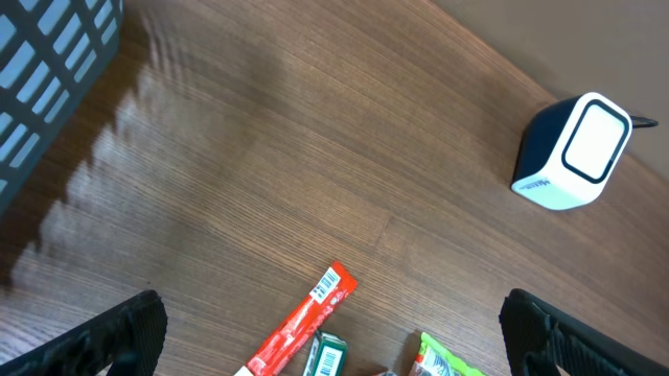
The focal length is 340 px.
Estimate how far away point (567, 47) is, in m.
0.422
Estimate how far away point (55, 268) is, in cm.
26.5
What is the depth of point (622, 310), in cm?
46.9
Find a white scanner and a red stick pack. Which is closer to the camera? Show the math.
White scanner: at (575, 154), depth ≈ 38.2 cm
Red stick pack: at (309, 318), depth ≈ 31.9 cm
Comparison: 31.9 < 38.2
Answer: red stick pack
